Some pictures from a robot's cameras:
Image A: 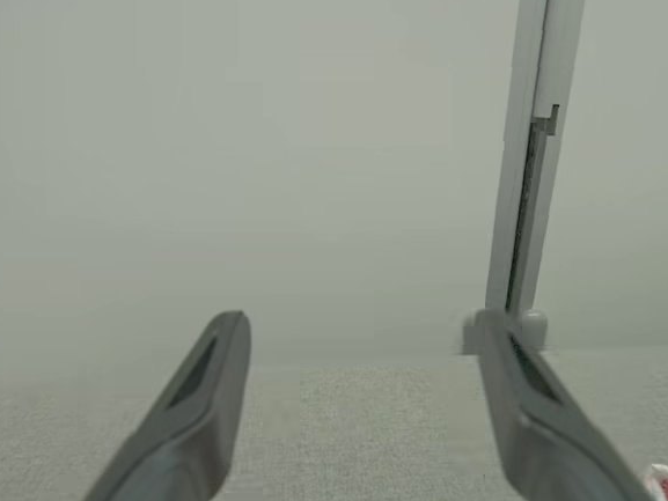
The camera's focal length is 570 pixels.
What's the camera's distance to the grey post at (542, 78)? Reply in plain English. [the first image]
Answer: From where the picture was taken, the grey post at (542, 78) is about 0.648 meters away.
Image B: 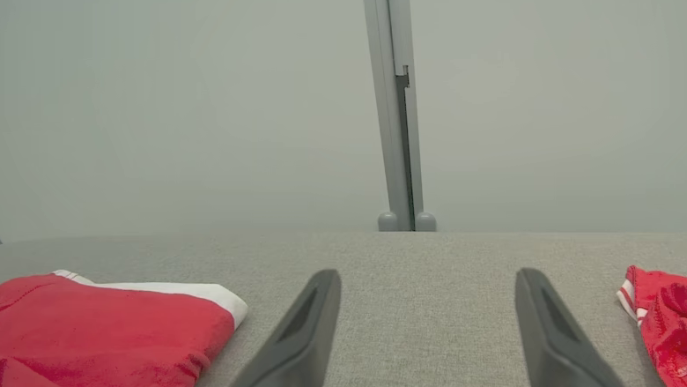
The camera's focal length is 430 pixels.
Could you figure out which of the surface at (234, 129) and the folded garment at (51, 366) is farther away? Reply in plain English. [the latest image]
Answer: Seen from the camera, of the surface at (234, 129) and the folded garment at (51, 366) the further one is the surface at (234, 129).
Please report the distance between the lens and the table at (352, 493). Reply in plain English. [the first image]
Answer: The table at (352, 493) is at a depth of 0.280 meters.
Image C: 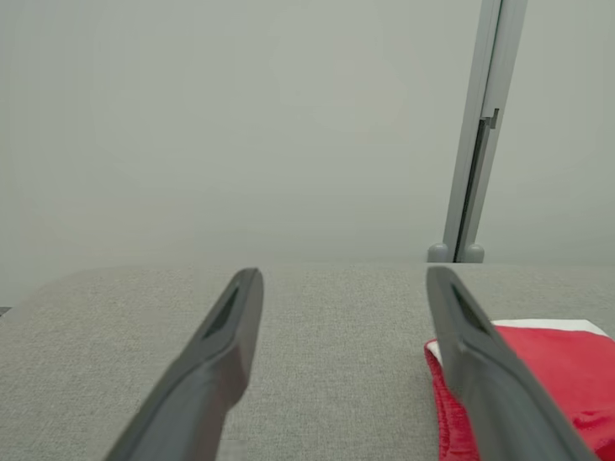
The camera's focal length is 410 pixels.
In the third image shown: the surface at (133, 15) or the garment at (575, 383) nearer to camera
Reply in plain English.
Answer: Checking the surface at (133, 15) against the garment at (575, 383), the one with less depth is the garment at (575, 383).
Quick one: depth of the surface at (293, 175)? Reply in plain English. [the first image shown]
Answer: The depth of the surface at (293, 175) is 0.676 meters.
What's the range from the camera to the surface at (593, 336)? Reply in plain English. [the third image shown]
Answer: The surface at (593, 336) sits 0.274 meters from the camera.
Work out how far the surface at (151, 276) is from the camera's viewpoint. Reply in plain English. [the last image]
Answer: The photo places the surface at (151, 276) at a depth of 0.487 meters.
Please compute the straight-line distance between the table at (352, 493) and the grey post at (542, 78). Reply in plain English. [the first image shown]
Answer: From the table at (352, 493) to the grey post at (542, 78) it is 0.540 meters.
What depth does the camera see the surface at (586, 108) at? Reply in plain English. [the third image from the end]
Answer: The camera sees the surface at (586, 108) at a depth of 0.656 meters.
